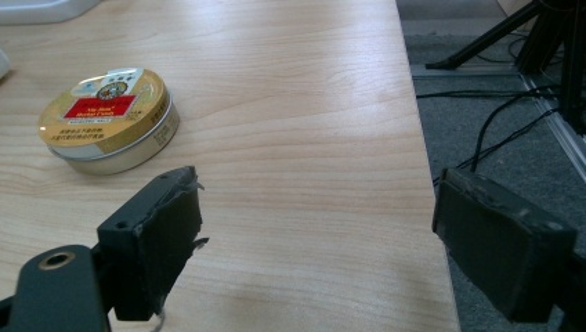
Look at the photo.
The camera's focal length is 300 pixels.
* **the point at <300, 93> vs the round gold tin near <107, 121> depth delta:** 3.7 cm
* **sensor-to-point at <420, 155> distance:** 15.0 cm
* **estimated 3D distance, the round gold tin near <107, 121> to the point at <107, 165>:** 2.4 cm
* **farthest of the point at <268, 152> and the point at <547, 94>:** The point at <547, 94>
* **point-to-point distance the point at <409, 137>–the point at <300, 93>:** 7.5 cm
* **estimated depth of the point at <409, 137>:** 15.9 cm
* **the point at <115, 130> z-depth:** 15.2 cm
